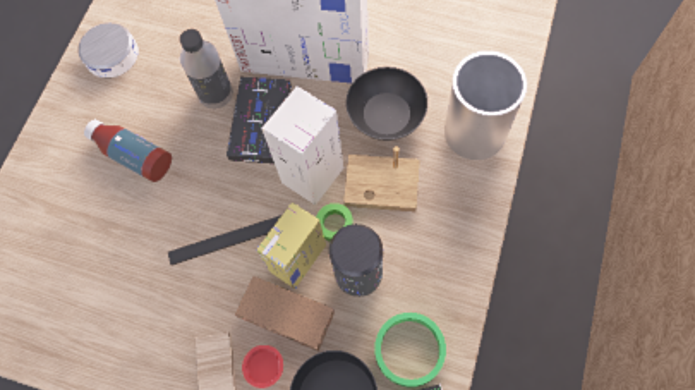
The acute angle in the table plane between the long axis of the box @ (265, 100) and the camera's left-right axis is 85°.
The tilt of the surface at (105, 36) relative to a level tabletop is 0°.
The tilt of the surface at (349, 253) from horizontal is 0°.
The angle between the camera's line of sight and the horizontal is 69°.
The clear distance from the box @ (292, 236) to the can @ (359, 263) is 2.7 centimetres.
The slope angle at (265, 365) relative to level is 0°.
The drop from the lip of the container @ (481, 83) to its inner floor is 14.3 centimetres.
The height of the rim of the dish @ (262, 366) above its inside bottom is 1.1 centimetres.
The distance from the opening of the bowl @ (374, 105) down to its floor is 3.6 centimetres.
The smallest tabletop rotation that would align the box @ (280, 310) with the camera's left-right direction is 23°.
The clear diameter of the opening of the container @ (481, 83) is 8.6 centimetres.
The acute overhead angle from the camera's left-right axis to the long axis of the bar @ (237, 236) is 18°.
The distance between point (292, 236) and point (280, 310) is 11.6 centimetres.
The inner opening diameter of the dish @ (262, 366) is 4.4 centimetres.
